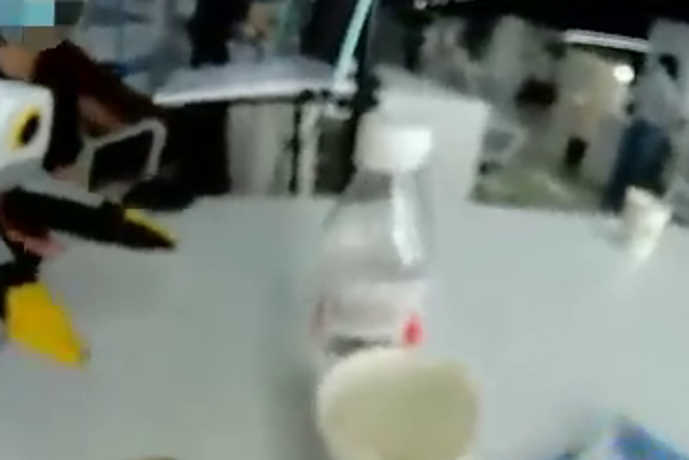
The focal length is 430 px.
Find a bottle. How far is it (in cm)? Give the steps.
Position in the image: (374, 274)
Edges: (325, 238), (429, 245)
Apparent span = sqrt((429 - 325)**2 + (245 - 238)**2) = 104 px
True span ~ 4.7 cm
Depth = focal length * true span / apparent span = 430 * 4.7 / 104 = 19.4 cm
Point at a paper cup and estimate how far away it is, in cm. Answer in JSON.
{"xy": [396, 412], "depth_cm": 20.5}
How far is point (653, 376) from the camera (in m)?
0.313
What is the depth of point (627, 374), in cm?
31.3
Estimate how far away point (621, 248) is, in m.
0.545
